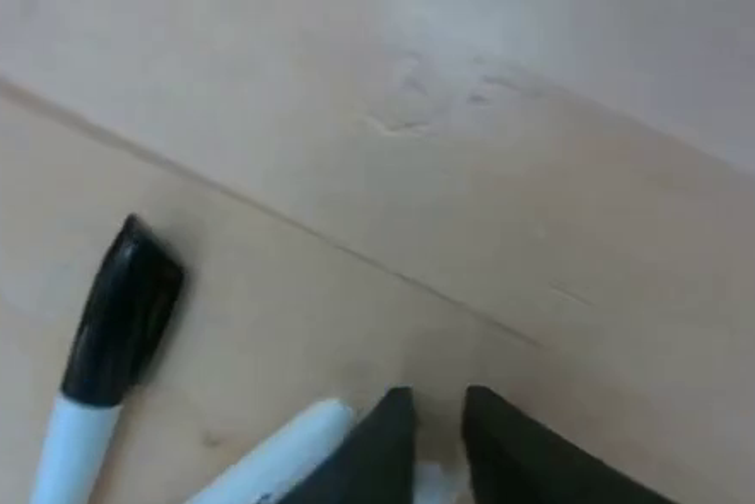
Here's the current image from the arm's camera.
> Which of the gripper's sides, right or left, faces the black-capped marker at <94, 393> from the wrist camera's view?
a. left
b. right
a
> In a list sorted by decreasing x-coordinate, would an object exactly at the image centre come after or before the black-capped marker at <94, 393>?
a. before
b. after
a
